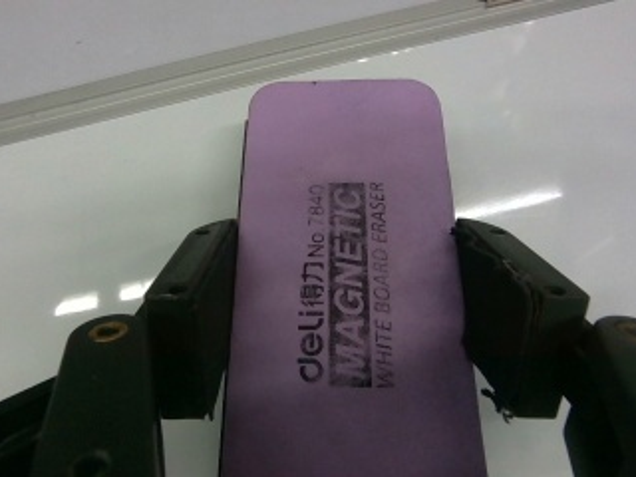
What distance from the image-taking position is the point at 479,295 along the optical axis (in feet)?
0.27

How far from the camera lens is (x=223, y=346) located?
79mm

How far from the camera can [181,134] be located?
0.475ft

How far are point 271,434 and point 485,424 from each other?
0.06 m

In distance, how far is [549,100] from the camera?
0.476ft

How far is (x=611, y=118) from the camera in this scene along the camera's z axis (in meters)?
0.14

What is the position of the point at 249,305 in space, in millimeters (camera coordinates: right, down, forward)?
(-14, 13, 85)

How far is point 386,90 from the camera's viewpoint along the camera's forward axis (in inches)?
4.13

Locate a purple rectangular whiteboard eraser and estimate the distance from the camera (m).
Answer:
[350,289], 0.086 m

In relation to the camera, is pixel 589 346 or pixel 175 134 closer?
pixel 589 346

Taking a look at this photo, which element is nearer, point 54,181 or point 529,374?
point 529,374

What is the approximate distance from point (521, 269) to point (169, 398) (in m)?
0.06

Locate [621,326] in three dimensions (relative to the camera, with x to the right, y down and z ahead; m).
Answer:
(0.046, 0.013, 0.066)

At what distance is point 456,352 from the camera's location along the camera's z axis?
83 mm

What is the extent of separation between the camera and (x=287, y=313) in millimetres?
84

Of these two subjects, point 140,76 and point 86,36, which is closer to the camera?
point 140,76

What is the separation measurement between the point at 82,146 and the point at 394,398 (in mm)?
130
